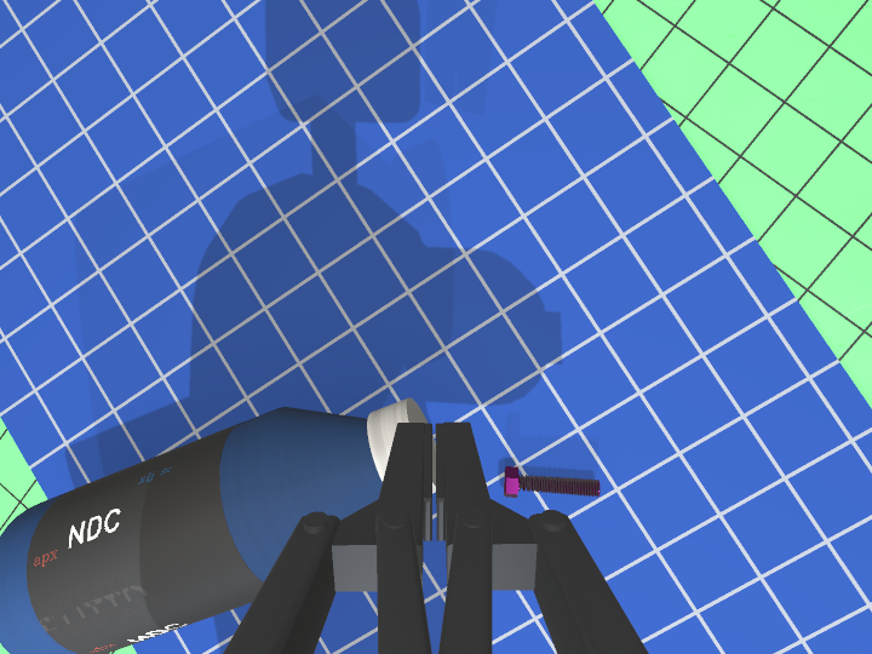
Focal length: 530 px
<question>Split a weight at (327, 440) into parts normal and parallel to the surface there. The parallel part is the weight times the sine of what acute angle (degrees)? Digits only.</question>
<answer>52</answer>
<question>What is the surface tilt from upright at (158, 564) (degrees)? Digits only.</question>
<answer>87</answer>
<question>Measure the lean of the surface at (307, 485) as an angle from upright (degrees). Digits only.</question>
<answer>60</answer>
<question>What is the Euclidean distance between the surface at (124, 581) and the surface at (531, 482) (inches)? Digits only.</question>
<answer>5.0</answer>
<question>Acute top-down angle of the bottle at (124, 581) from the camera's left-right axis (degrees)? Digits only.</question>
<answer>22</answer>
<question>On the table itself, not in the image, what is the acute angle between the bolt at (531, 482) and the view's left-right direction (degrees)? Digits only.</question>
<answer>2</answer>
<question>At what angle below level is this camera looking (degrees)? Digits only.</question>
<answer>83</answer>
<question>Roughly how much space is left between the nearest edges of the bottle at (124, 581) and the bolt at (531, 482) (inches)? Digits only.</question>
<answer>0.9</answer>
